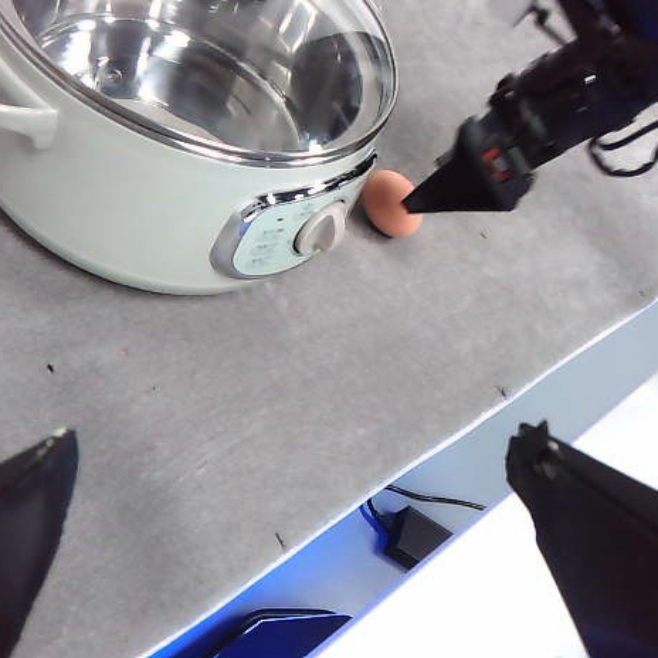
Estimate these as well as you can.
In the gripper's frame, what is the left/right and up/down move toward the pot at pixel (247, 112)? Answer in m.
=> 0.035 meters left, then 0.049 meters up.
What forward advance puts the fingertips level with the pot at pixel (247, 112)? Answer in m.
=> 0.359 meters.
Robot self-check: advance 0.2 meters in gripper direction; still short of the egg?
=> Yes.
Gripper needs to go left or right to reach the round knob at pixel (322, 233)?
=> Right.
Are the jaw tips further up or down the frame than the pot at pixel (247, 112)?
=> Down.
